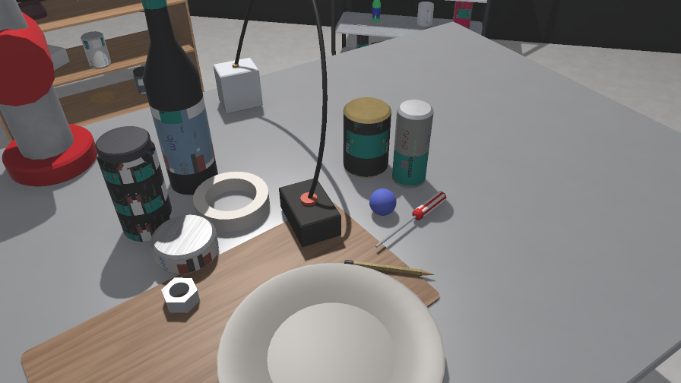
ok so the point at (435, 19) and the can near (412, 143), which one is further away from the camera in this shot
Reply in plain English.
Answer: It's the point at (435, 19).
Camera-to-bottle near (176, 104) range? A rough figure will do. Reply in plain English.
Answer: Close to 73 cm.
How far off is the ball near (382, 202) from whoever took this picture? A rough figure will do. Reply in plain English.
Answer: About 77 cm from the camera.
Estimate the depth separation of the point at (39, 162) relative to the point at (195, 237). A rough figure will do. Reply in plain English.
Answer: Roughly 14 cm farther from the camera.
